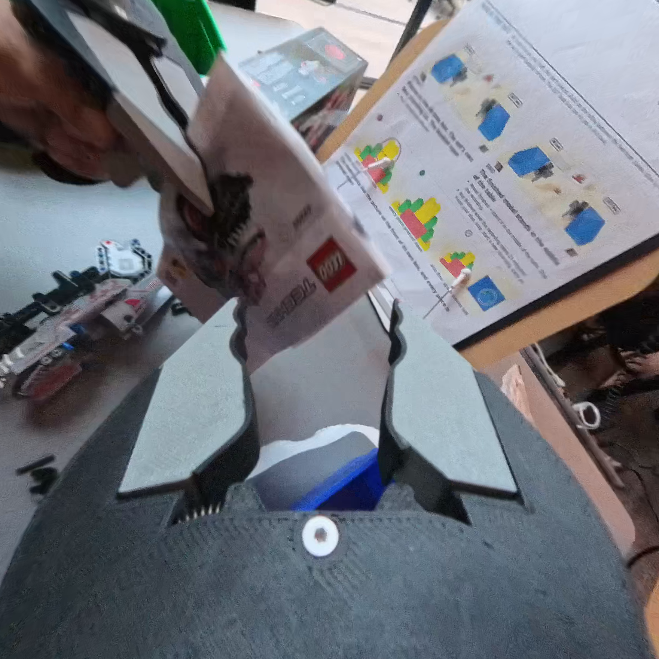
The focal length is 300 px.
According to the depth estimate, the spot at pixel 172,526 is 54 mm from the camera.
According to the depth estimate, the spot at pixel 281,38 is 661 mm from the camera.
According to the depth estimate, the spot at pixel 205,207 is 166 mm from the camera.
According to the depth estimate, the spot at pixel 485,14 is 300 mm from the camera.
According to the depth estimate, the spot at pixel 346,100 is 468 mm from the camera.
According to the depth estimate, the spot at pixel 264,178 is 150 mm from the camera.
